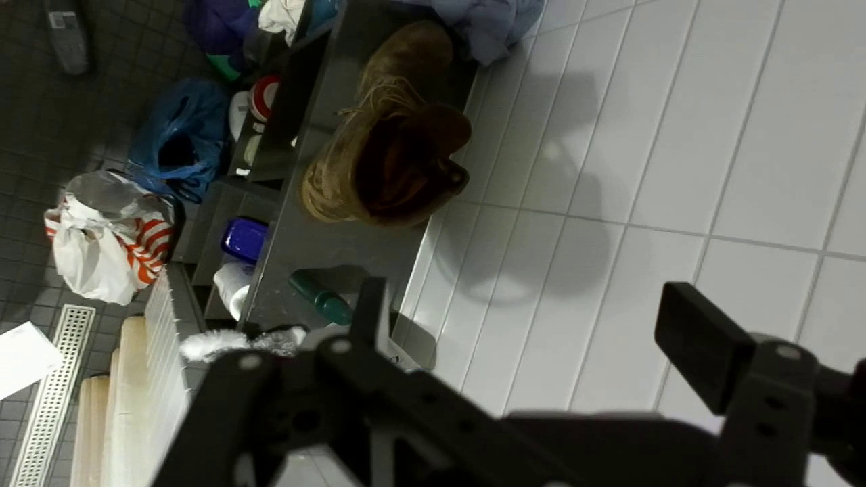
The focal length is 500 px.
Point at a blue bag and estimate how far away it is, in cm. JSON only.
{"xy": [178, 143], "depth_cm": 116.6}
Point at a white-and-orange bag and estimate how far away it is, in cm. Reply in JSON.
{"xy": [109, 225], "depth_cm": 104.4}
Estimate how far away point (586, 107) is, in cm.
51.6
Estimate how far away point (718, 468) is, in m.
0.07
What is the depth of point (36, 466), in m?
1.26
